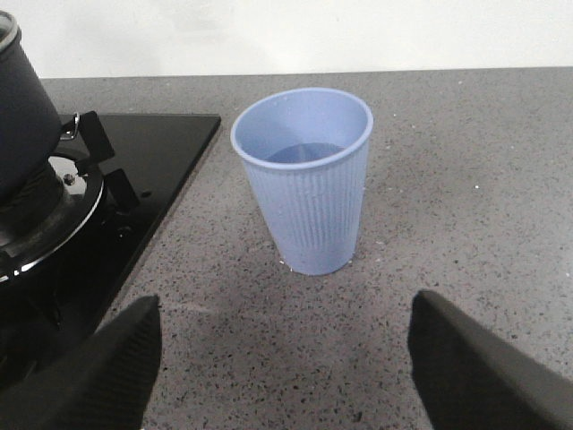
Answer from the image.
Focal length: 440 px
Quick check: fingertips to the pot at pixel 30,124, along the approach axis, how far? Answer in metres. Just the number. 0.226
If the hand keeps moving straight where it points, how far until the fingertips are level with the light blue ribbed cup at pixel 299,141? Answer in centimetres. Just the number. 17.9
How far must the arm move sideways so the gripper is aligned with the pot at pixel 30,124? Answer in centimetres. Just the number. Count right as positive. -18.6
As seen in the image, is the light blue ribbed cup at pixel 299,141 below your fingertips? no
